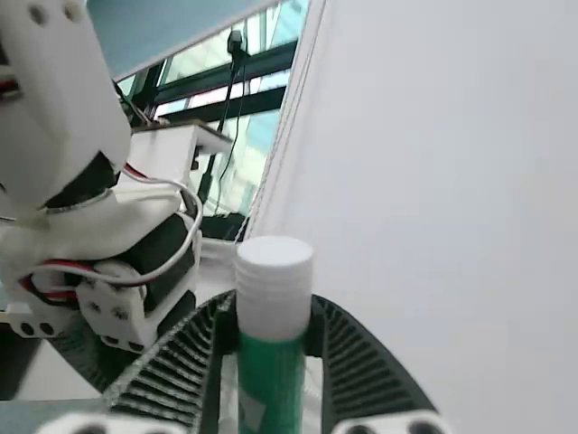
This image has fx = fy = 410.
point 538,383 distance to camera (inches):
15
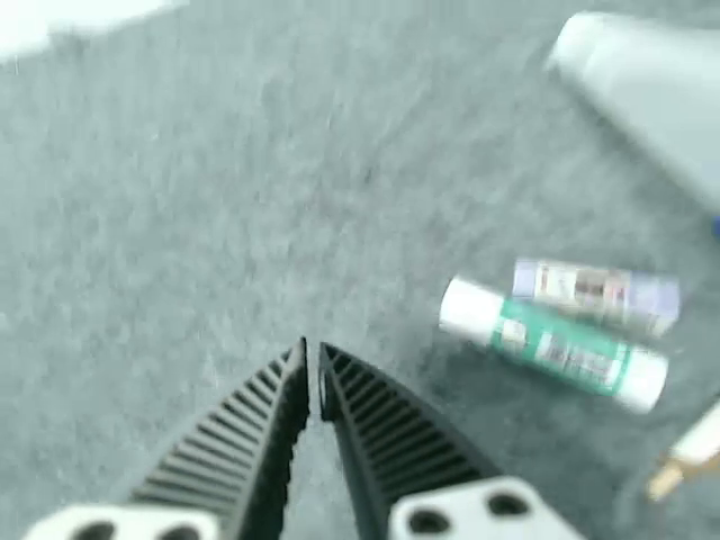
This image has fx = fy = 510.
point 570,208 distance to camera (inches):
9
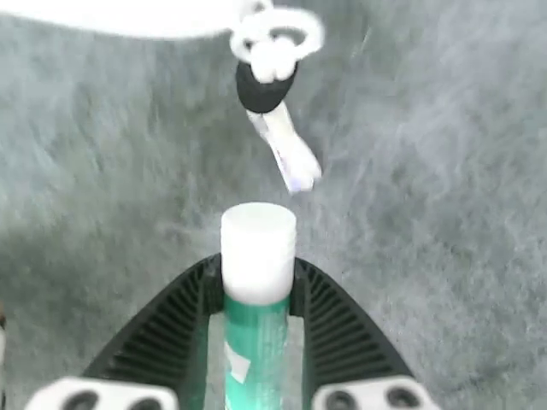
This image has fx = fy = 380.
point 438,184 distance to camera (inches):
10
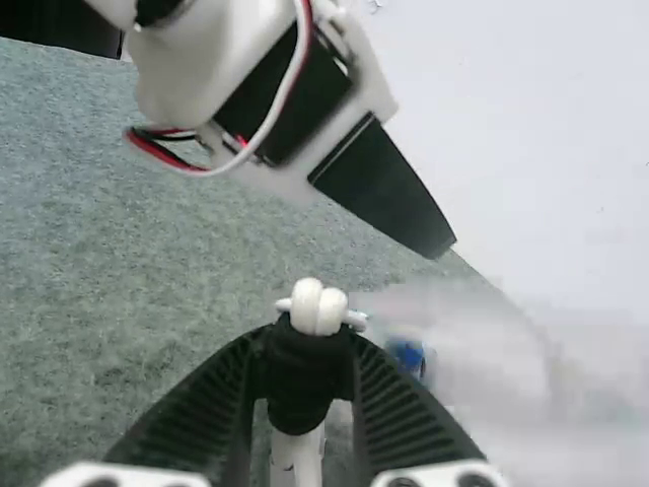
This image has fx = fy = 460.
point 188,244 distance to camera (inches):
13
